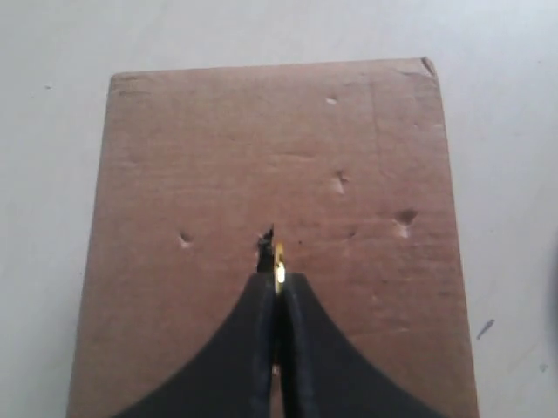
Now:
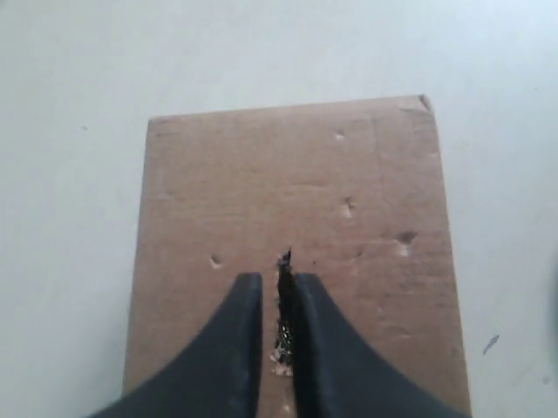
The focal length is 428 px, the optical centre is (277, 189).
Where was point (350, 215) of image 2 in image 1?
[342, 190]
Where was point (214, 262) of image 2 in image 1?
[184, 240]
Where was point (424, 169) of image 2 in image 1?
[427, 140]
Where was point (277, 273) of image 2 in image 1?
[257, 253]
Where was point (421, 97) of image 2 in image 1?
[423, 59]
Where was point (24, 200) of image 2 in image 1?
out of view
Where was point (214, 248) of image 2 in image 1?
[185, 225]
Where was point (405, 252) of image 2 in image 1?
[405, 233]
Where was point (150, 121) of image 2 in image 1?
[113, 77]
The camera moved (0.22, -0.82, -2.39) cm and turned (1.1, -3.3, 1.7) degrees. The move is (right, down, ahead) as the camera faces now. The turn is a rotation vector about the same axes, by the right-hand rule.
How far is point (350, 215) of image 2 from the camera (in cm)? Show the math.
Match in image 1: (342, 190)
Lens distortion: small
Without the rotation = (342, 190) rotated by (-1.1, 3.3, -1.7) degrees = (368, 196)
Shift in y = 196 - 215 = -19 px
Pixels from centre = 196 - 189 = 7 px
Depth = (focal length * move down - pixels from centre * move ahead) / shift = (428 * (-0.82) - 7 * (-2.39)) / (-19) = (-350.96 - (-16.73)) / (-19) = -334.23 / (-19) = 17.6 cm
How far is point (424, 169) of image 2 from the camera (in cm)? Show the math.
Match in image 1: (427, 140)
Lens distortion: small
Without the rotation = (427, 140) rotated by (-1.1, 3.3, -1.7) degrees = (453, 142)
Shift in x = 453 - 424 = 29 px
Pixels from centre = 453 - 277 = 176 px
Depth = (focal length * move right - pixels from centre * move ahead) / shift = (428 * 0.22 - 176 * (-2.39)) / 29 = (94.16 - (-420.64)) / 29 = 514.8 / 29 = 17.8 cm
